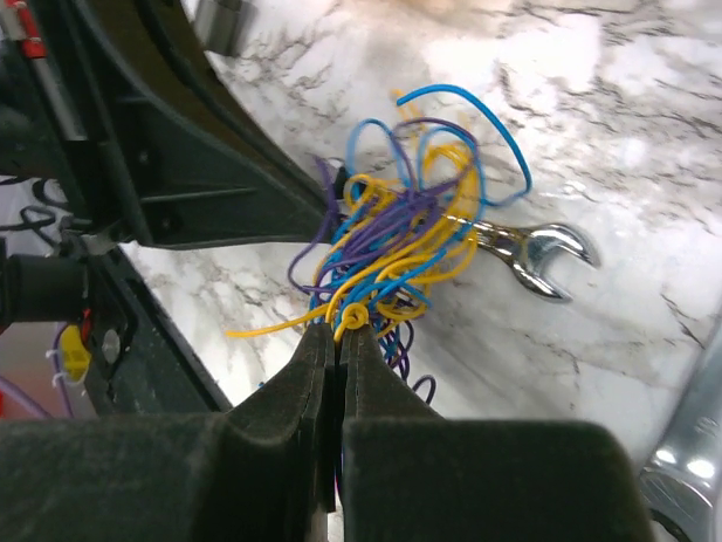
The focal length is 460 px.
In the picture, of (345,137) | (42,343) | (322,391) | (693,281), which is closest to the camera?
(322,391)

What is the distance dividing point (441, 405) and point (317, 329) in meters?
0.10

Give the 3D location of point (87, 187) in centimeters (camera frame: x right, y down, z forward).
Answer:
(-10.8, -3.3, 18.1)

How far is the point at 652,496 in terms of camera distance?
0.15 meters

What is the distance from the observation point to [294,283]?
26.4cm

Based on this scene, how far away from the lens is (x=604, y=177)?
0.560 ft

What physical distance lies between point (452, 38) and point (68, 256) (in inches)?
16.71

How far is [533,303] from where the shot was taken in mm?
184

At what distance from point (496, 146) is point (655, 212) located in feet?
0.22

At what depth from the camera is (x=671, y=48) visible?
0.16 meters

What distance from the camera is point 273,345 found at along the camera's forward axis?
0.28 m

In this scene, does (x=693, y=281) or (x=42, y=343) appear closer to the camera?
(x=693, y=281)

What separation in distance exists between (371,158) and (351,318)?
12.4cm

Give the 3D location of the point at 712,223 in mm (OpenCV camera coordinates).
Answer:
(116, -16, 149)

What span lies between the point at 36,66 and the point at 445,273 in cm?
17.2

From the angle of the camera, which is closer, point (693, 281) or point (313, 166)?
point (693, 281)

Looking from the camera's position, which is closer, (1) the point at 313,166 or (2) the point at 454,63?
(2) the point at 454,63

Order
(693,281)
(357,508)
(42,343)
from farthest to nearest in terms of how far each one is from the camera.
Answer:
(42,343) → (693,281) → (357,508)

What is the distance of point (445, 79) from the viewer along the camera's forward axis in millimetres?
216

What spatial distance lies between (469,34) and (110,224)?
17.9cm

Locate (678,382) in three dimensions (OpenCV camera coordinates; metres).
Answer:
(0.107, 0.037, 0.153)

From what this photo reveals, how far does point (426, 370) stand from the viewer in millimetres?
213

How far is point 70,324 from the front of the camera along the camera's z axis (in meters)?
0.44
